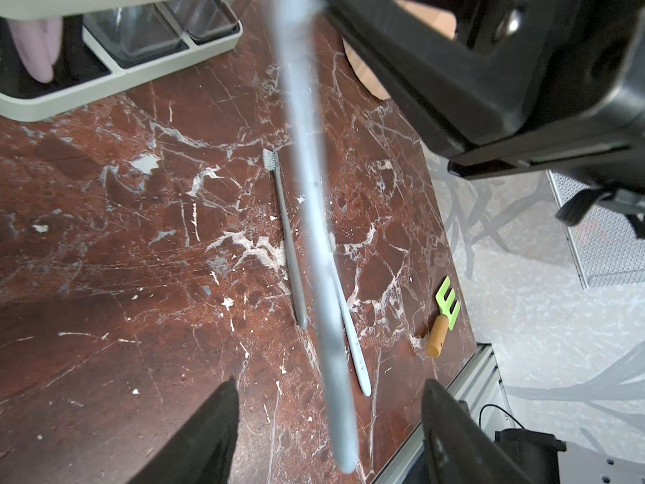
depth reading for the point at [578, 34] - 2.8 in
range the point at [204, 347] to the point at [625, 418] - 29.2 in
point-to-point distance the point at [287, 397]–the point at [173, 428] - 3.8 in
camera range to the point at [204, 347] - 8.7 in
